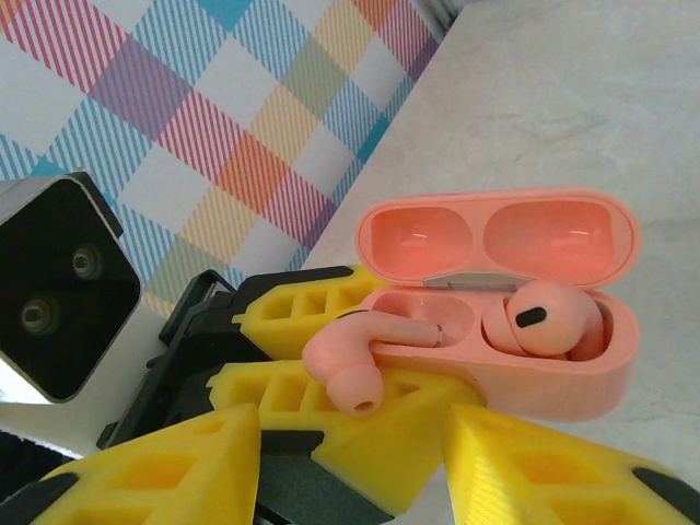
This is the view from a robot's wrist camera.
Question: Taking the lid as the fixed target, in which direction, right or left, must the salmon charging case at (451, 254) travel within the frame?
Answer: right

Question: Would a 5 cm advance along the gripper axis move the fingertips beyond the level of the salmon charging case at (451, 254)? Return a boolean.
Answer: true

Question: Is the salmon-pink earbud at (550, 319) at a distance of at most 3 cm from the gripper's fingertips, in a straight line? Return a boolean.
Answer: false

Question: As seen in the frame, should the lid be carried up or down to reach the salmon-pink earbud?
Answer: down

